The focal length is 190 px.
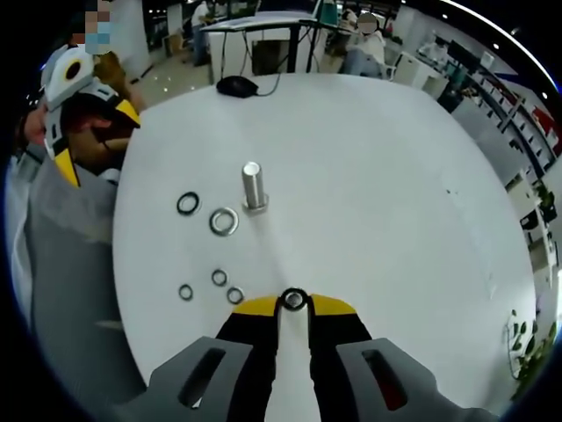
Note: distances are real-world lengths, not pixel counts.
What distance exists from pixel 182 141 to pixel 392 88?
2.308 ft

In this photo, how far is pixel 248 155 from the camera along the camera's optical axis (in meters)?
0.263

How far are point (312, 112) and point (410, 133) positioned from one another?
251 millimetres

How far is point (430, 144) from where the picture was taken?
1.134ft

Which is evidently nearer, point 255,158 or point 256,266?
point 256,266

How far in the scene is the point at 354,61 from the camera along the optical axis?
1305 mm

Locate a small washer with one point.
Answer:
(294, 301)

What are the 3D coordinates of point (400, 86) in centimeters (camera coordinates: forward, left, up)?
(53.3, -47.4, 53.5)

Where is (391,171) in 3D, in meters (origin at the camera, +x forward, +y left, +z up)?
(0.275, -0.176, 0.072)

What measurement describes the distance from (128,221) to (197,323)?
0.585ft

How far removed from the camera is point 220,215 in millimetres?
216

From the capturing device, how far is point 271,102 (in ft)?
1.115

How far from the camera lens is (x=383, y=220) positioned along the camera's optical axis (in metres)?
0.231

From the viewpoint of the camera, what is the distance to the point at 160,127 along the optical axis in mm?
294

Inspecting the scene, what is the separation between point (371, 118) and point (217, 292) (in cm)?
43.6

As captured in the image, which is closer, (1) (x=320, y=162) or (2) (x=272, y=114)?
(1) (x=320, y=162)

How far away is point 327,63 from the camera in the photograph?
2.064 meters

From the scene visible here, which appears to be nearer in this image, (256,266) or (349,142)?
(256,266)
